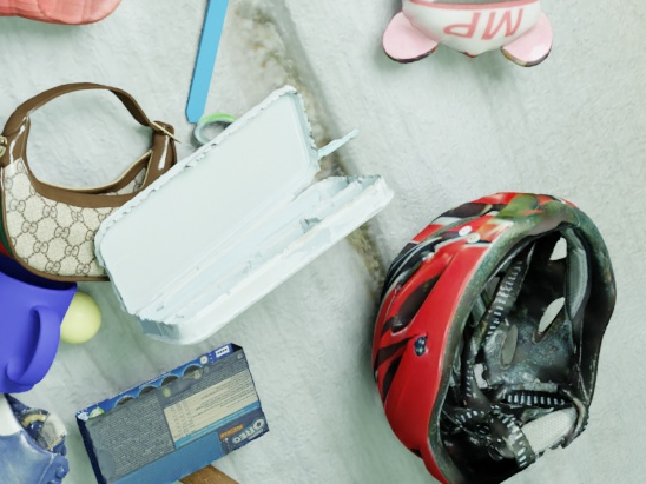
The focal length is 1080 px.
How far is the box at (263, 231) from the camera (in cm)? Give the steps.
Edge pixels: (120, 304), (355, 131)
Actual size parallel to the image plane ≈ 21.4 cm
Size in the image = √((355 − 120)² + (304 − 131)²) = 292 px
Depth = focal length × actual size ÷ size in the image = 1080 × 21.4 ÷ 292 = 79.2 cm
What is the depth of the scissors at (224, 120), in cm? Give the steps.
Edge pixels: (195, 127), (344, 145)
Actual size parallel to the image plane ≈ 12.2 cm
Size in the image = √((344 − 195)² + (145 − 127)²) = 150 px
Depth = focal length × actual size ÷ size in the image = 1080 × 12.2 ÷ 150 = 87.8 cm
